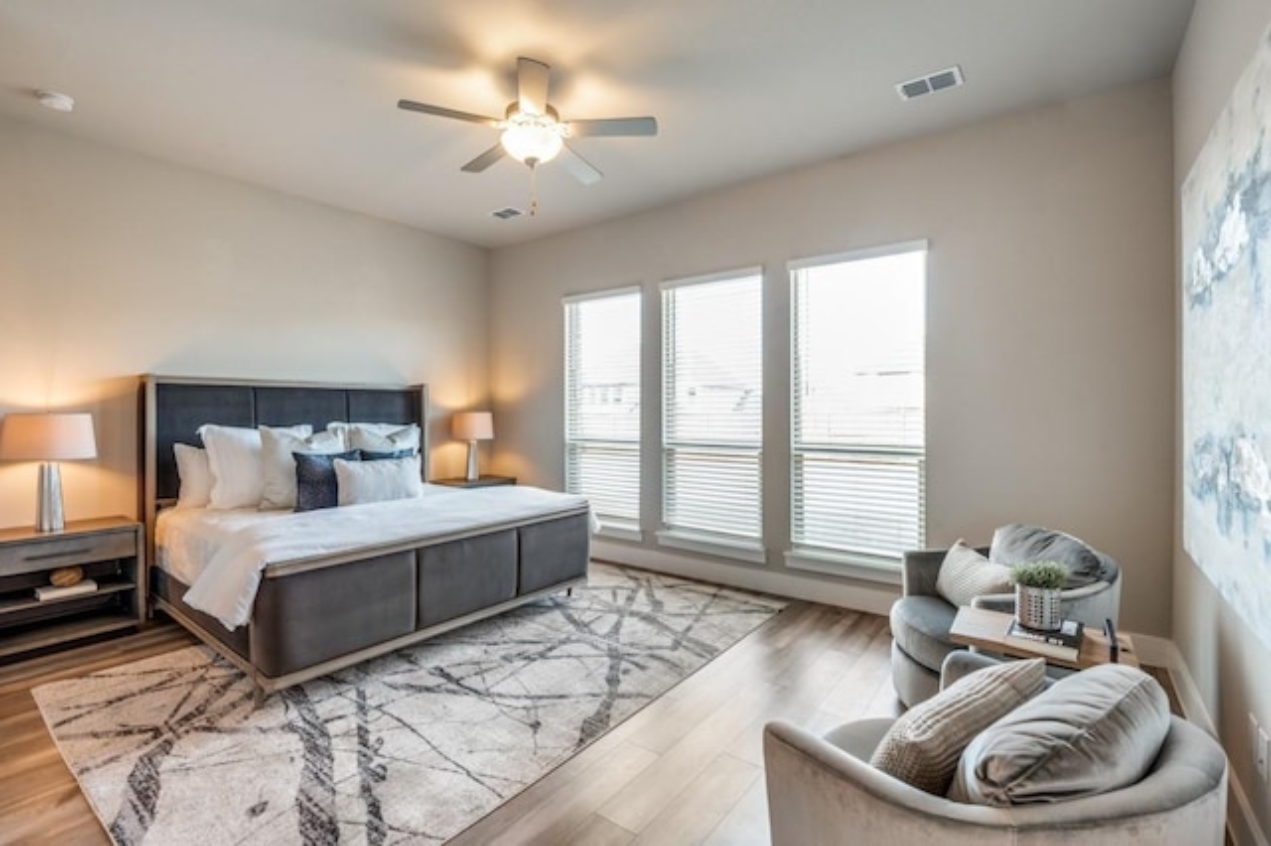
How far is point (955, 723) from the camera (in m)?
1.31
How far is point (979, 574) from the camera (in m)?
2.79
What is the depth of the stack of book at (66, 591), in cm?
343.8
